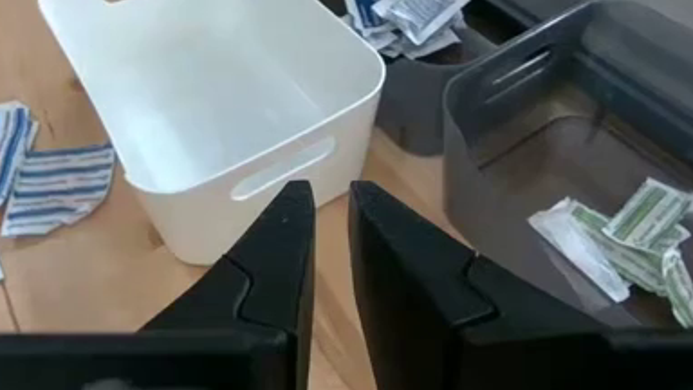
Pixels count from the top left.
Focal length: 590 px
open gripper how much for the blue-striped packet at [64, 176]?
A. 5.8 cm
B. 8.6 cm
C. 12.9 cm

A.

